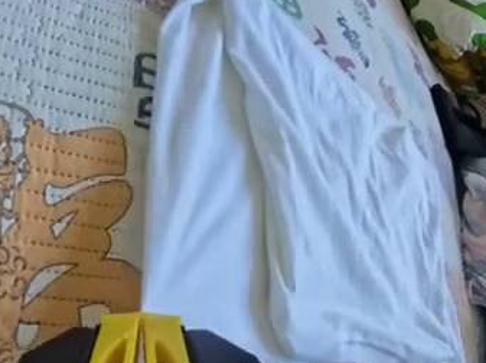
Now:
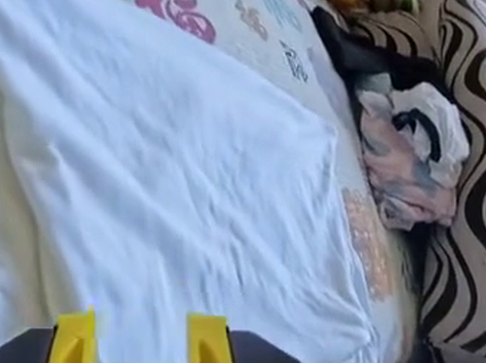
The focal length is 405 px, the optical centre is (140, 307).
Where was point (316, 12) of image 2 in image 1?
[435, 89]
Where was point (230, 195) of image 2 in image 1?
[369, 256]
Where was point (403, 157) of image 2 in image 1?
out of view
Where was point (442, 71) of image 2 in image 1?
out of view
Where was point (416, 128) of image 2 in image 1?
out of view
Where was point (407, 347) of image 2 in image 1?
out of view
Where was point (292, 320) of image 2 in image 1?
out of view
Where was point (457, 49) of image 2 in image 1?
out of view
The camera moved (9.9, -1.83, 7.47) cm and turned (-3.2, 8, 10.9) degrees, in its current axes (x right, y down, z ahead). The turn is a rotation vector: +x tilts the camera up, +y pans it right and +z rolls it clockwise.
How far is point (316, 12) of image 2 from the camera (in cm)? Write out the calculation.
Same point in image 1: (435, 89)
Lens distortion: too large to triangulate
Estimated depth ≈ 75.7 cm
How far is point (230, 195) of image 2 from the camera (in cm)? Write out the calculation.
Same point in image 1: (369, 256)
Lens distortion: too large to triangulate
Estimated depth ≈ 37.1 cm
